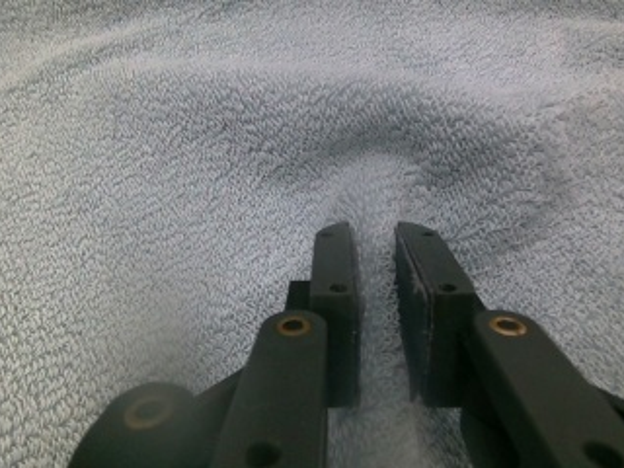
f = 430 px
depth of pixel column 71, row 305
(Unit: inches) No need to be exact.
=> Roughly 5 in.
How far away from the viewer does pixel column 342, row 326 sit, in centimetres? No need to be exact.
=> Roughly 8 cm.
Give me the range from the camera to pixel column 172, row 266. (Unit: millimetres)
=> Roughly 122 mm.
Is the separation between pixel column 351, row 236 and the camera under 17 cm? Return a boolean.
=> True
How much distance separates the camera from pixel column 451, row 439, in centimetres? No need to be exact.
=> Roughly 9 cm.
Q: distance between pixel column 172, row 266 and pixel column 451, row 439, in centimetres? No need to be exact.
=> Roughly 8 cm.
